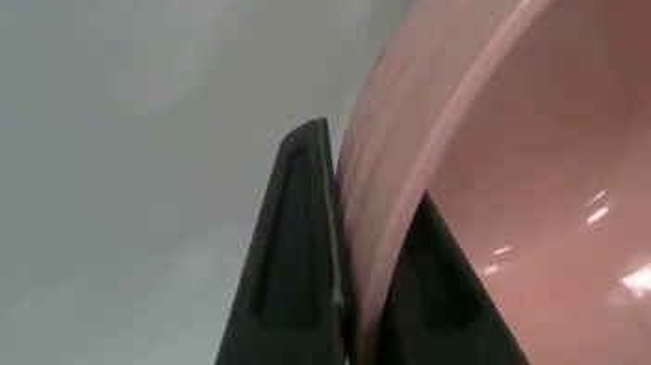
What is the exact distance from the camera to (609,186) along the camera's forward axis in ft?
0.52

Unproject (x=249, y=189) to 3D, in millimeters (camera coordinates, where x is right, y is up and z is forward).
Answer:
(-23, -2, 180)

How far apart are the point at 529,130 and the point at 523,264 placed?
35 mm

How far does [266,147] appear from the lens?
0.18 m

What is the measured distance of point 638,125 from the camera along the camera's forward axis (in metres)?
0.15

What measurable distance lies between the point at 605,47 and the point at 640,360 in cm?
7.9

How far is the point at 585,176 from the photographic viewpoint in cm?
15.8

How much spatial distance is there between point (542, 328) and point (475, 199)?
0.04 m

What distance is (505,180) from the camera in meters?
0.15

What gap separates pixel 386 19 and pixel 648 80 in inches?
2.88

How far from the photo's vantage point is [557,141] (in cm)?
15.1

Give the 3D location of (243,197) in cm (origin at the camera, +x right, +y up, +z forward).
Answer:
(-2.5, -0.4, 18.0)

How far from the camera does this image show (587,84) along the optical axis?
145 mm

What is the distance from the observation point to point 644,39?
0.14m

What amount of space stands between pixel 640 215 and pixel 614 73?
1.60 inches

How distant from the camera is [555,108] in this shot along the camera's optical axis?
146 mm

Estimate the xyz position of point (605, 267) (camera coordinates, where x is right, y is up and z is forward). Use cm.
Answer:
(7.2, -2.2, 16.1)
